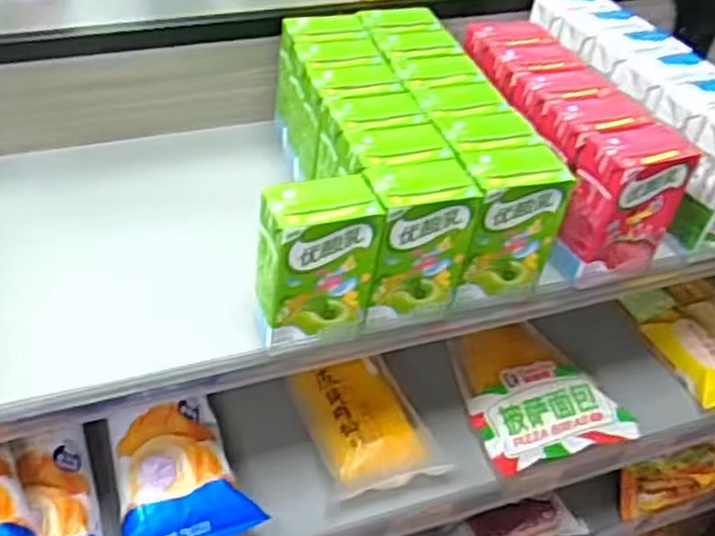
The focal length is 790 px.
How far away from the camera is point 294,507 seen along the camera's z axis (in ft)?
2.063

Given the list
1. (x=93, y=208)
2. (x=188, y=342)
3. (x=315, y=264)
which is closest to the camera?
(x=315, y=264)

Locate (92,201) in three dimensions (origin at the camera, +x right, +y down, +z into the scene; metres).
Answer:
(-0.219, -0.055, 0.629)

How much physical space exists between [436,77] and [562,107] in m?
0.091

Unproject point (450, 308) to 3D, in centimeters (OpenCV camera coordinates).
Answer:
(6.1, 2.7, 55.3)

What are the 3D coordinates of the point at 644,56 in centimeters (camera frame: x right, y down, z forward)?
(22.3, -16.7, 65.0)

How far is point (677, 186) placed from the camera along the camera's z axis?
569 millimetres

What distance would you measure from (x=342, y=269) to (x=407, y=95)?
0.154m

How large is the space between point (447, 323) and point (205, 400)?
0.661 ft

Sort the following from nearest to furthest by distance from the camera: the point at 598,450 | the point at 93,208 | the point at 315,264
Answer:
the point at 315,264 < the point at 93,208 < the point at 598,450

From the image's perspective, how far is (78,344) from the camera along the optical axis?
0.519 m

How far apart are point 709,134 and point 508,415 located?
0.275 metres

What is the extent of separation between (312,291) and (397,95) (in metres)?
0.166

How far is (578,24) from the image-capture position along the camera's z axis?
0.704 meters

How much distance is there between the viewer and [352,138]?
1.700 feet

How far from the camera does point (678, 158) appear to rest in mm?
552

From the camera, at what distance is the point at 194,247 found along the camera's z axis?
1.987 feet

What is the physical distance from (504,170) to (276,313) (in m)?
0.169

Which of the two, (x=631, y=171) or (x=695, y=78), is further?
(x=695, y=78)

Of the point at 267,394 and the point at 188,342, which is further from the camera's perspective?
the point at 267,394

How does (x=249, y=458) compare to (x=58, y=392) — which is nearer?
(x=58, y=392)

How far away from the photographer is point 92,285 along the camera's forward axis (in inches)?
22.22

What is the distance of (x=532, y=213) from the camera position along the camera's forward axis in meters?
0.525
